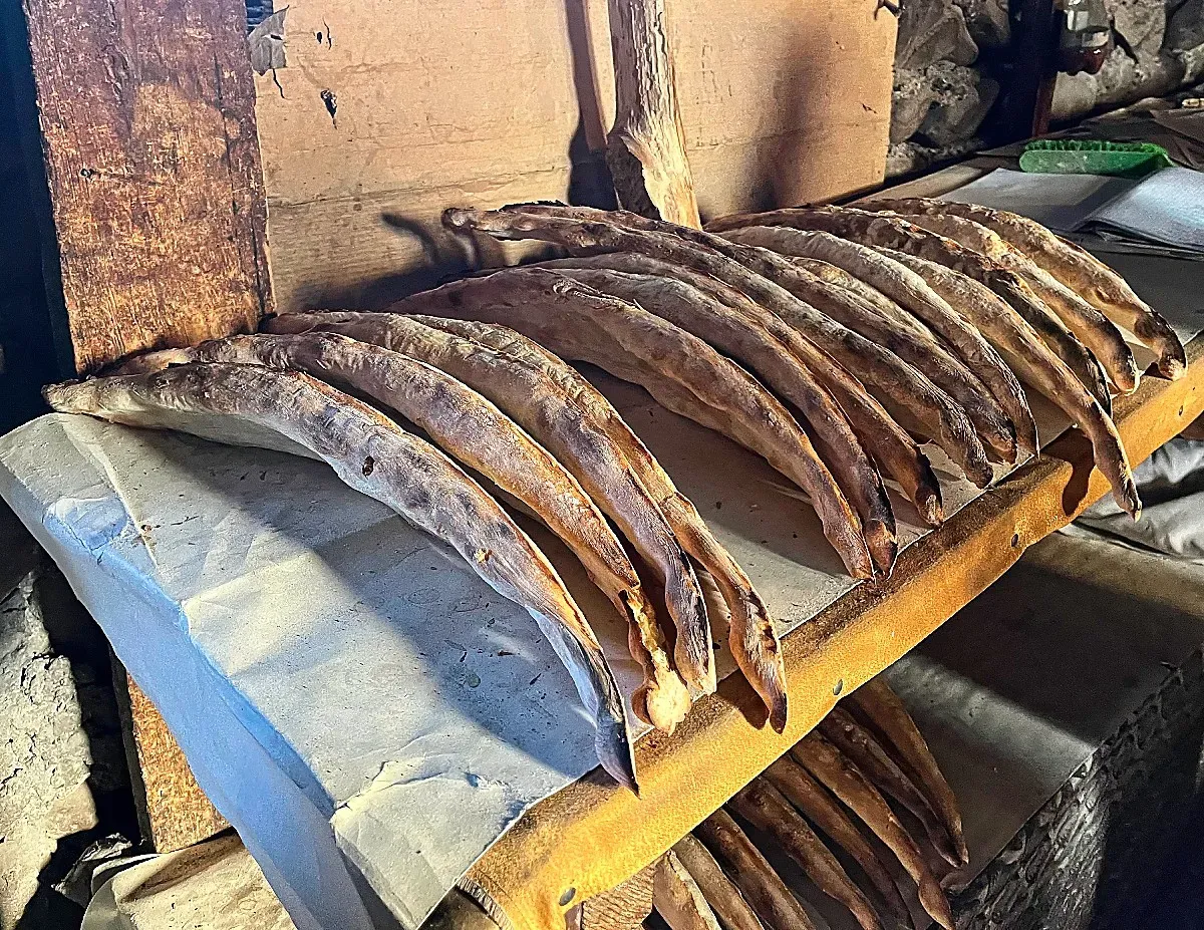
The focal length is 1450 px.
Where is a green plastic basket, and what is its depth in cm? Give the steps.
Position in the image: (1092, 157)
Edges: (1019, 157), (1169, 158)
Apparent size = √((1169 − 1019)² + (158 − 157)²) = 150 px
Actual size ≈ 23.0 cm
Distance = focal length × actual size ÷ apparent size = 1450 × 23.0 ÷ 150 = 222.3 cm
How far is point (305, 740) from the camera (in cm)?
102.8
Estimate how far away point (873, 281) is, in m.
1.414
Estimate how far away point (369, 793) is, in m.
0.995
